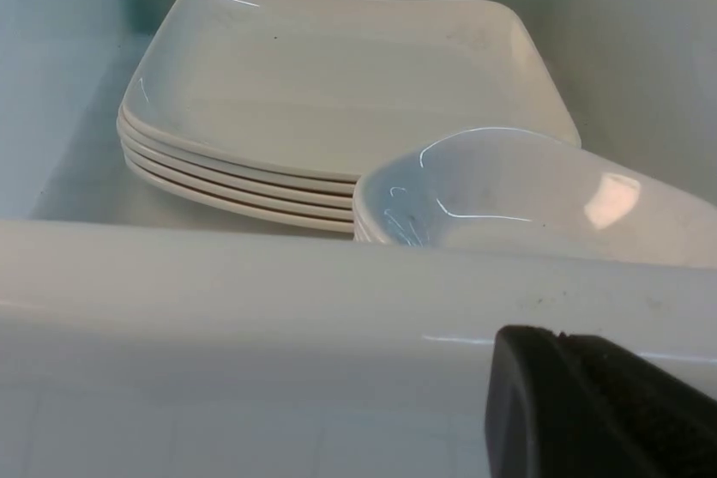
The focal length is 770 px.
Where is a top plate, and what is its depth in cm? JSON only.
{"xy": [297, 84], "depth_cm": 46.0}
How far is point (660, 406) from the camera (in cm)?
9.1
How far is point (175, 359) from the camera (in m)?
0.141
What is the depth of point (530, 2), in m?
0.591
